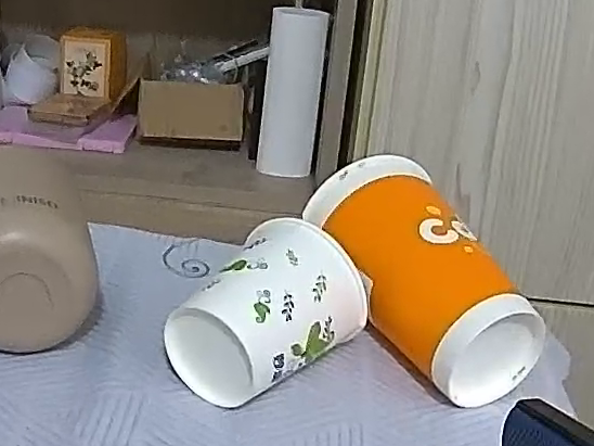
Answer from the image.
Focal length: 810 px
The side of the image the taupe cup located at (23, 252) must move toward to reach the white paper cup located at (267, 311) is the right.
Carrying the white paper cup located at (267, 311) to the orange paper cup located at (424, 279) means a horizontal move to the right in the frame.
